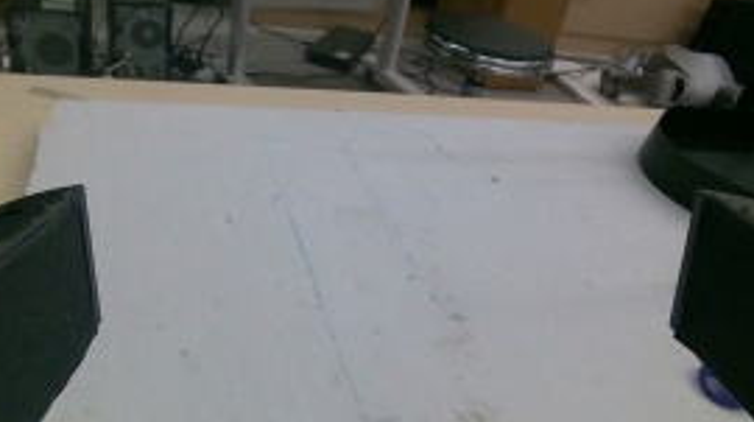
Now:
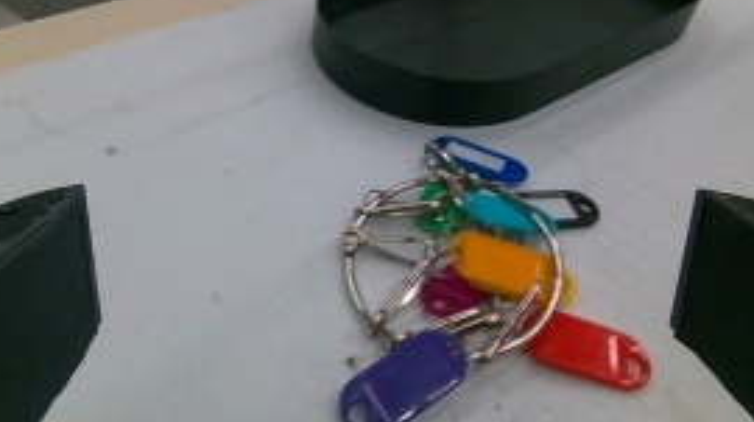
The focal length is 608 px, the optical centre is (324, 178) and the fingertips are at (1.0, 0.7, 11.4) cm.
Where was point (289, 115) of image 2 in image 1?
[625, 198]
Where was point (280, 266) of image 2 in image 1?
[633, 284]
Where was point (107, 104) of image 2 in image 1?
[487, 154]
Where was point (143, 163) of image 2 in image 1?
[519, 194]
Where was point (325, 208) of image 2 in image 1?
[663, 261]
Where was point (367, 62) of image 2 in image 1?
[707, 179]
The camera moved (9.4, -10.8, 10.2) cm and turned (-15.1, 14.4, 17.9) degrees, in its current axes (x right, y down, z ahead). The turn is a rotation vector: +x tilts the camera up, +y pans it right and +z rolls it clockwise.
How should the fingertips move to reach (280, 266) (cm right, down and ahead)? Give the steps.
Same point in image 1: (633, 284)
Lens distortion: small
With the camera's turn undone = (633, 284) rotated by (15.1, -14.4, -17.9) degrees = (454, 53)
Disparity in y = 53 - 266 = -213 px
Pixels from centre = 53 - 178 = -125 px
Depth = (focal length × move down - pixels from centre × move ahead) / disparity = (608 × (-10.8) - (-125) × 10.2) / (-213) = (-6566.4 - (-1275)) / (-213) = -5291.4 / (-213) = 24.8 cm
Right of the camera = (x - centre x) × depth / focal length = (280 - 324) × 24.8 / 608 = -1.8 cm
Down from the camera = (y - centre y) × depth / focal length = (266 - 178) × 24.8 / 608 = 3.6 cm
From the fingertips = (right, down, depth) - fingertips = (-1.8, 3.6, 24.8) - (1.0, 0.7, 11.4) = (-2.8, 2.9, 13.4) cm
Between the fingers? no
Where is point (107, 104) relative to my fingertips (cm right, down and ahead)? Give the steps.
Same point in image 1: (487, 154)
Lens distortion: small
With the camera's turn undone = (487, 154) rotated by (15.1, -14.4, -17.9) degrees = (296, -34)
Disparity in x = 296 - 107 = 189 px
Pixels from centre = 296 - 324 = -28 px
Depth = (focal length × move right - pixels from centre × move ahead) / disparity = (608 × 9.4 - (-28) × 10.2) / 189 = (5715.2 - (-285.6)) / 189 = 6000.8 / 189 = 31.8 cm
Right of the camera = (x - centre x) × depth / focal length = (107 - 324) × 31.8 / 608 = -11.3 cm
Down from the camera = (y - centre y) × depth / focal length = (104 - 178) × 31.8 / 608 = -3.9 cm
From the fingertips = (right, down, depth) - fingertips = (-11.3, -3.9, 31.8) - (1.0, 0.7, 11.4) = (-12.3, -4.6, 20.4) cm
Between the fingers? no
